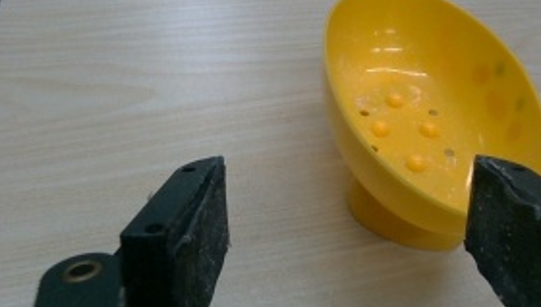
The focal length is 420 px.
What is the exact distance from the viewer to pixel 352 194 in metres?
0.174

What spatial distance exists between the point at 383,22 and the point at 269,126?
7.3 cm

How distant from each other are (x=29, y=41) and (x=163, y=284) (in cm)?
21.9

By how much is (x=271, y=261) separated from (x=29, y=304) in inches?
3.18

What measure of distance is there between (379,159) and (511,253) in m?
0.049

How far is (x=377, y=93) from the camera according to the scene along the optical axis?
0.186m

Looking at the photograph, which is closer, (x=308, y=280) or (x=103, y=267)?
(x=103, y=267)

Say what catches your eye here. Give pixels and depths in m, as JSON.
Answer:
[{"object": "soap dish", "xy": [431, 107], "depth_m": 0.181}]

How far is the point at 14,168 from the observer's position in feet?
0.598

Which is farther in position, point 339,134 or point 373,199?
point 373,199

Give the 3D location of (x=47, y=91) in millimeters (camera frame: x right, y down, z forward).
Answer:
(-107, -30, 214)

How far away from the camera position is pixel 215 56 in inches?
9.40

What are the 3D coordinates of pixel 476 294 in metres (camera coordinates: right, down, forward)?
(0.078, 0.054, 0.151)

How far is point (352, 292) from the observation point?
15.1 cm

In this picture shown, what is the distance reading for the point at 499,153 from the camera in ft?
0.511

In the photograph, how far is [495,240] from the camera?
0.085 m

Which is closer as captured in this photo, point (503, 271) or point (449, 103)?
point (503, 271)

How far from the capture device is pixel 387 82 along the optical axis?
190mm
